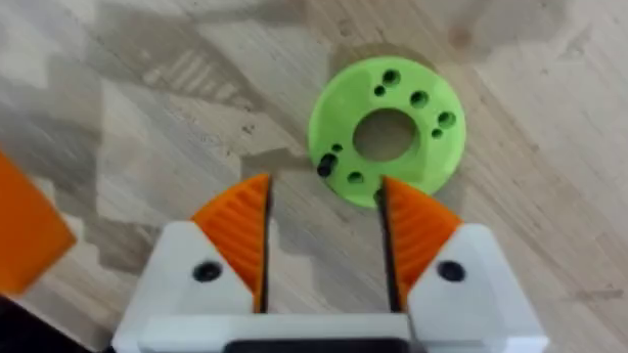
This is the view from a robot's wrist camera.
Q1. what is distance between pixel column 609, row 78 and the green disc at column 388, row 132
I need it in mm. Answer in JSON.
A1. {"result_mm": 127}

Q2. How long would a straight line from pixel column 69, row 259 to pixel column 293, row 311 be? I need it in mm. Answer in JSON.
A2. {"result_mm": 171}

Q3. Looking at this photo, would you say pixel column 585, row 114 is nearer to the camera than pixel column 293, row 311? Answer in JSON.
A3. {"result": true}

Q4. nearer the camera? pixel column 609, row 78 or pixel column 377, row 280
Answer in JSON.
A4. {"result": "pixel column 609, row 78"}

